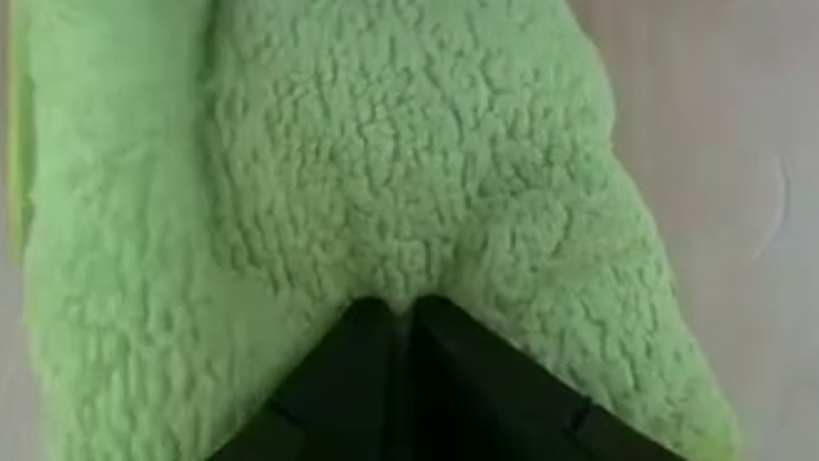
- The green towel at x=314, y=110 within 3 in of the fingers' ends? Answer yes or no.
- Yes.
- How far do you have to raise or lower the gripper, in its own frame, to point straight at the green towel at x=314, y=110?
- 1.1 in up.
